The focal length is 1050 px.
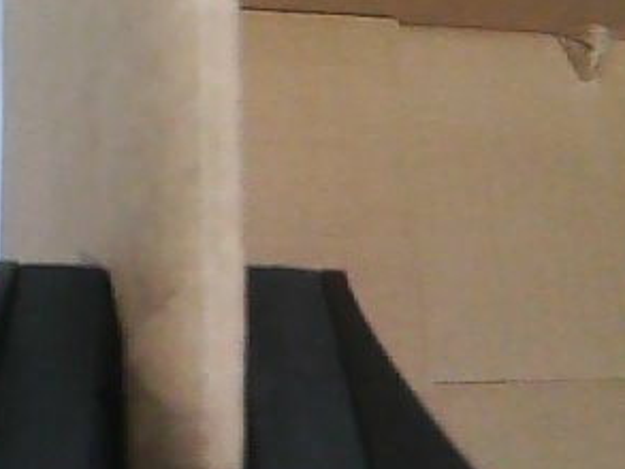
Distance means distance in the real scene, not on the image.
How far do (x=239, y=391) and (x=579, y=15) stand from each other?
32.9 centimetres

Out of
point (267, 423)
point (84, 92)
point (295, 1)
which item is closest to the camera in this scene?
point (267, 423)

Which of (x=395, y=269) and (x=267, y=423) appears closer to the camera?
(x=267, y=423)

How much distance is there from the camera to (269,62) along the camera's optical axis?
0.372 metres

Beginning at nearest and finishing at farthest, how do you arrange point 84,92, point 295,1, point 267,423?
point 267,423
point 84,92
point 295,1

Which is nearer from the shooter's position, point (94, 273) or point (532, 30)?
point (94, 273)

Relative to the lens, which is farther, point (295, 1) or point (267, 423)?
point (295, 1)

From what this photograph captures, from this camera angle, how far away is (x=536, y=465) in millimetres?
370

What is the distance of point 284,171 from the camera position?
1.204ft

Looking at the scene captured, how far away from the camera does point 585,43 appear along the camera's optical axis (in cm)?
40.2

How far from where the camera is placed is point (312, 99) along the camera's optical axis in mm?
374

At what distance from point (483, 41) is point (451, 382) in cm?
12.1

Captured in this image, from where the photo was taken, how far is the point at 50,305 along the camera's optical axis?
0.098 m

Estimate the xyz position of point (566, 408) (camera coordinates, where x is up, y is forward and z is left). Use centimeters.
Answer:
(-5.7, 38.5, -8.4)

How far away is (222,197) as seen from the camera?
0.086m

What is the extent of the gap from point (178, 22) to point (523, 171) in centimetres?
30.6

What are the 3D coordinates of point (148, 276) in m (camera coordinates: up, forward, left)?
(-0.004, 0.091, 0.014)

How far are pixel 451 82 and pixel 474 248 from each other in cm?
6.0

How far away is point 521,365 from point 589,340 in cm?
2.5

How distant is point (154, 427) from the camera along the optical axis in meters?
0.088

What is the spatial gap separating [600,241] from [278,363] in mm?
315

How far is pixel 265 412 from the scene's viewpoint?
8.7 centimetres

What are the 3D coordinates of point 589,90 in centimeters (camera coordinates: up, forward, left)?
(5.4, 40.5, -10.1)
